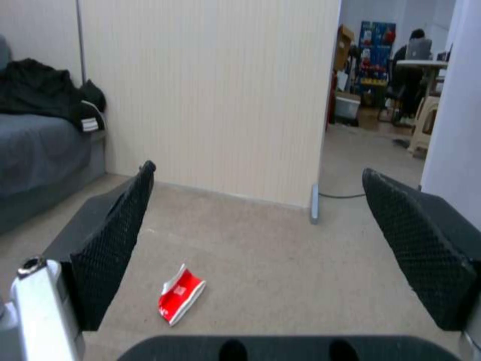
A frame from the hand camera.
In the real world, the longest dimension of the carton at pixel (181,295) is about 151 mm.
